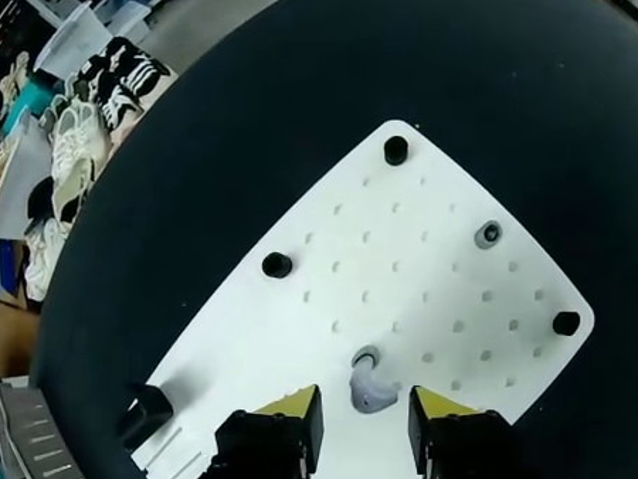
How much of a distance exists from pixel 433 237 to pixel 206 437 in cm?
17.1

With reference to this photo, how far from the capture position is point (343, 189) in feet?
0.490

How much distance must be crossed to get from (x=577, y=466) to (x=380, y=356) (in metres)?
0.152

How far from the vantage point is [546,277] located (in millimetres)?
114

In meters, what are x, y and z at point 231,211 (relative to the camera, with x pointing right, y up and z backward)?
(-0.052, 0.017, -0.172)

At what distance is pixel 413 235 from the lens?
13.6 cm

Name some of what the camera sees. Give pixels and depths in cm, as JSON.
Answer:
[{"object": "board", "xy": [375, 289], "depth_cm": 13.5}, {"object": "lavender earbud", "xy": [370, 386], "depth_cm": 9.8}]

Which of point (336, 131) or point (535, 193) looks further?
point (336, 131)

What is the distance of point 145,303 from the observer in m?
0.179

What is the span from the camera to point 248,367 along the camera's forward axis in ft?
0.468

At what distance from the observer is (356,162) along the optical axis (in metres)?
0.151

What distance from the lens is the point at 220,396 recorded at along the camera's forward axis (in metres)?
0.144

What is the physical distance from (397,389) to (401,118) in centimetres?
14.5

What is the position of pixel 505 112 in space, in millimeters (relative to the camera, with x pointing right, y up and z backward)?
(108, 82, -144)

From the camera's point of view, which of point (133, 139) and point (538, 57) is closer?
point (538, 57)

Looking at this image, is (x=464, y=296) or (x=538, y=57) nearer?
(x=464, y=296)

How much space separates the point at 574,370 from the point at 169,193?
0.901 feet

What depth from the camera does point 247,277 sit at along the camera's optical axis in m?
0.153
